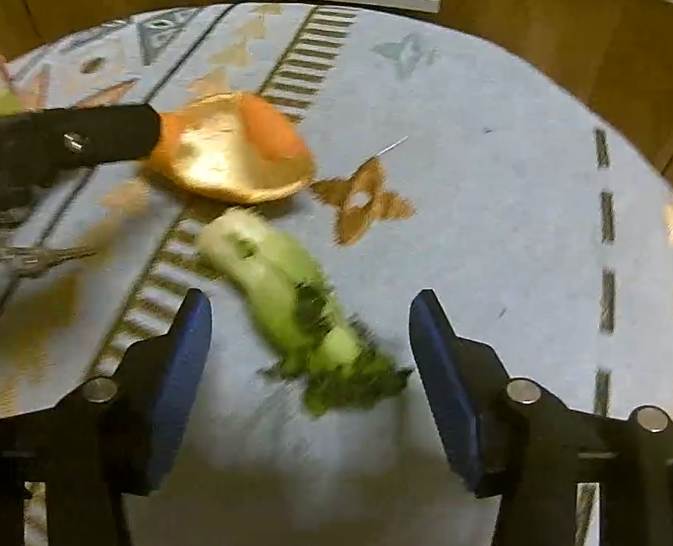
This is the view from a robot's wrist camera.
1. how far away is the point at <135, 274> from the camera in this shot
16.9 centimetres.
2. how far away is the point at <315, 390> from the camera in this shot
14.3 centimetres.
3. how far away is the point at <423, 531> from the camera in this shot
12.2 centimetres.
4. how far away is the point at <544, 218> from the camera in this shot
17.3 centimetres.
